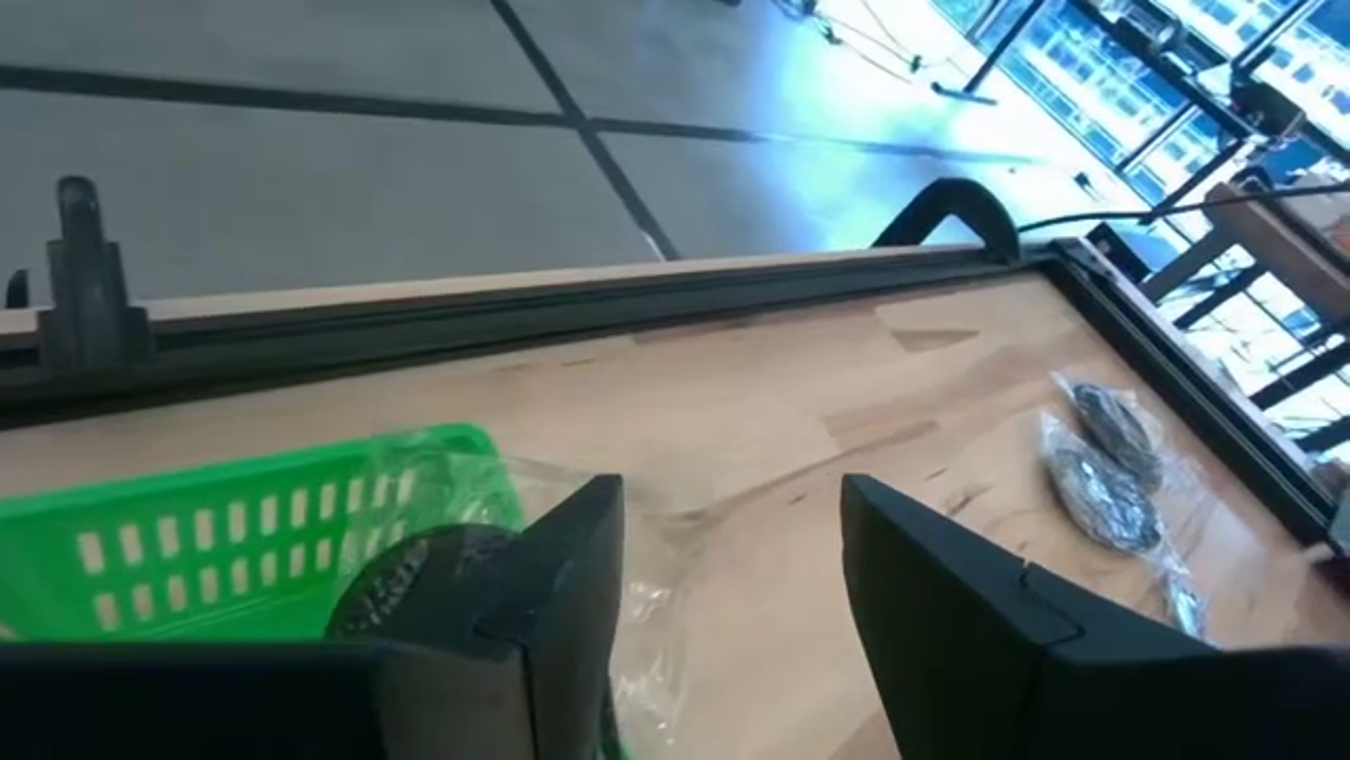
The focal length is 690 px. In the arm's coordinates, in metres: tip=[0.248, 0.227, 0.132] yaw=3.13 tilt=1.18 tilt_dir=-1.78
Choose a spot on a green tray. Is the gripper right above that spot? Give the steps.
Green tray: pixel (256, 526)
Going straight down, the gripper lands: below the image
Offset right in the image ≈ -0.084 m
Offset up in the image ≈ 0.035 m
Image right, in the arm's axes = (cos(yaw), sin(yaw)) = (cos(3.13), sin(3.13)) = (-1.000, 0.012)
Image up, in the arm's axes = (-sin(yaw), cos(yaw)) = (-0.012, -1.000)
Move = offset right × image right + offset up × image up = -0.084 × (-1.000, 0.012) + 0.035 × (-0.012, -1.000) = (0.084, -0.036) m
Target = tip + move = (0.248, 0.227) + (0.084, -0.036) = (0.332, 0.191) m
Distance to move = √(0.084² + (-0.036)²) = 0.091 m
Lined up (within 0.02 m)? 0.091 ≥ 0.02, so no
